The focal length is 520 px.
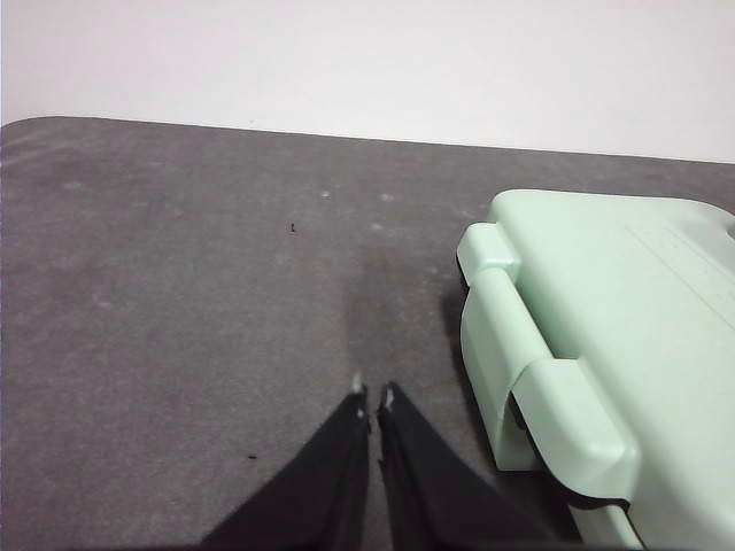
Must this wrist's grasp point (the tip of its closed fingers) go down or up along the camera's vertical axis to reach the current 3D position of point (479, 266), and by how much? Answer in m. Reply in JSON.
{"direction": "up", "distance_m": 0.035}

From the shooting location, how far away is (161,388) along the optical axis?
286mm

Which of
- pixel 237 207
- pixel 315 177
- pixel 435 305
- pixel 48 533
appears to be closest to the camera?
pixel 48 533

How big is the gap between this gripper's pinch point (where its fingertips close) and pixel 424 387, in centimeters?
18.8

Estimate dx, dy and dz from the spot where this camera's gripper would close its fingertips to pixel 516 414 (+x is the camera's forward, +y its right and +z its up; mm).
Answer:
(90, 56, -27)

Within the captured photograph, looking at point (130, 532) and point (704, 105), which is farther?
point (704, 105)

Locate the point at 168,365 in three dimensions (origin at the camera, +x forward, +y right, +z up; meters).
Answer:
(0.302, -0.120, -0.052)

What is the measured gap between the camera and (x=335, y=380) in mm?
304

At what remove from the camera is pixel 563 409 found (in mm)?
190

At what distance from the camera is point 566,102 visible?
70.3 centimetres

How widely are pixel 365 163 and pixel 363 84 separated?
122 mm

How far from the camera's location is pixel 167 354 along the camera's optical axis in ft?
1.013

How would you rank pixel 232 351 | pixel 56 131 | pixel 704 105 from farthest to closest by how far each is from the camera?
pixel 704 105 > pixel 56 131 > pixel 232 351

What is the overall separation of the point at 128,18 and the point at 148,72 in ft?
0.199

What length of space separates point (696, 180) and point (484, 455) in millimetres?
582

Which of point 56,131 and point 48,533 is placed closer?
point 48,533

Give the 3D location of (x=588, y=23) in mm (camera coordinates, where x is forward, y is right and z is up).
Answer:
(649, 263, 313)

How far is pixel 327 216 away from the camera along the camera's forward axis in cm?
48.5

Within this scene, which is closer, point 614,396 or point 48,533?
point 614,396

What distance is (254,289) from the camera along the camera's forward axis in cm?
37.3

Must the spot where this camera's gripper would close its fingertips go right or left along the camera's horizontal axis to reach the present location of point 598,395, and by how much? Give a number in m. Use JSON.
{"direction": "right", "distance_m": 0.082}

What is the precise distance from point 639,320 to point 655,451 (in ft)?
0.231

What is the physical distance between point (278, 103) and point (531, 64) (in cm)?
32.8

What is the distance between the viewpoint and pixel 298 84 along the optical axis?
2.169 feet

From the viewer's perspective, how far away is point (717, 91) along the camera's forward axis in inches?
27.91

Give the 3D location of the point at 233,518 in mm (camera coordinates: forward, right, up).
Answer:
(72, -20, -33)

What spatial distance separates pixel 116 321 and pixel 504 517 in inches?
12.39
